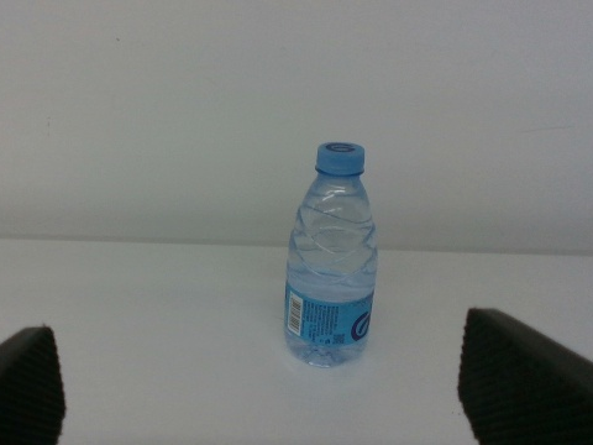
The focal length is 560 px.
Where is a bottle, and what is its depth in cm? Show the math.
Location: (331, 265)
Endpoints: (289, 252), (376, 257)
Apparent span = √((376 − 289)² + (257 − 252)²) = 87 px
Physical span ≈ 6.0 cm
Depth = focal length × physical span ÷ apparent span = 560 × 6.0 ÷ 87 = 38.6 cm
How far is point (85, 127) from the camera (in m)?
0.620
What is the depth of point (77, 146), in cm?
63.0
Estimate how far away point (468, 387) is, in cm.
11.5
